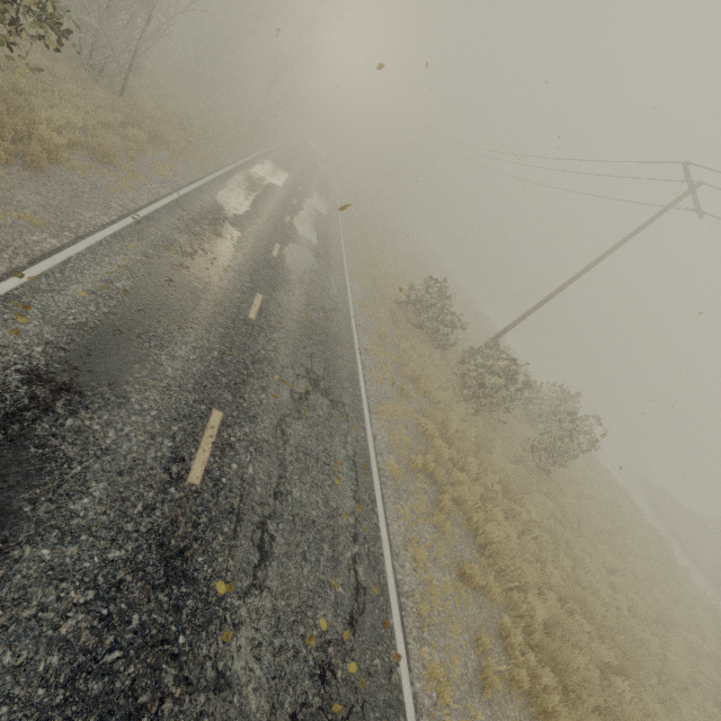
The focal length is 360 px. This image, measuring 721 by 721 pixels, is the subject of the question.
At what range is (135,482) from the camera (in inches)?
181

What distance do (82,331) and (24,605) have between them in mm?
3970

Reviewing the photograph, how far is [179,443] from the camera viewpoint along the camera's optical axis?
538cm

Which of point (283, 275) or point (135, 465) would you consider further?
point (283, 275)

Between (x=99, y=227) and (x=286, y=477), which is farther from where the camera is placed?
(x=99, y=227)

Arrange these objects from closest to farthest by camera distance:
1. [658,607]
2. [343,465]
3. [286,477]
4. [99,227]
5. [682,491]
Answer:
[286,477] → [343,465] → [99,227] → [658,607] → [682,491]

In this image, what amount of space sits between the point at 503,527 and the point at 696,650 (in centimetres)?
865

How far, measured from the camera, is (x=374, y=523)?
6.84m

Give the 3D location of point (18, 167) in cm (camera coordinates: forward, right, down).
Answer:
(823, -780, -441)

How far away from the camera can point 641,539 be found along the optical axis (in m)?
16.3

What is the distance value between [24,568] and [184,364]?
370 centimetres

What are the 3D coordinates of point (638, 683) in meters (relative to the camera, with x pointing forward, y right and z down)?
(7.97, 6.14, 7.13)

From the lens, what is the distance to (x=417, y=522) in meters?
7.92

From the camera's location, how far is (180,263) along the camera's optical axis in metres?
9.08

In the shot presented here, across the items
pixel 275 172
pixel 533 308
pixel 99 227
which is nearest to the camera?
pixel 99 227

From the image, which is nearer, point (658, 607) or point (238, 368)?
point (238, 368)

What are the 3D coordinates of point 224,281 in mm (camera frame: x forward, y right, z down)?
(9719, -3660, -2141)

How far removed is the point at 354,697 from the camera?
4.43 metres

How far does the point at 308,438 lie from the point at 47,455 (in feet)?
13.2

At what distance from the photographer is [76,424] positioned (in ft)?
15.4

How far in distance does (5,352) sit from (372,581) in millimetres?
6275

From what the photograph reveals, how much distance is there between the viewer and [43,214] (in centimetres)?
759

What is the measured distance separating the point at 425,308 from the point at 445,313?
1064 mm
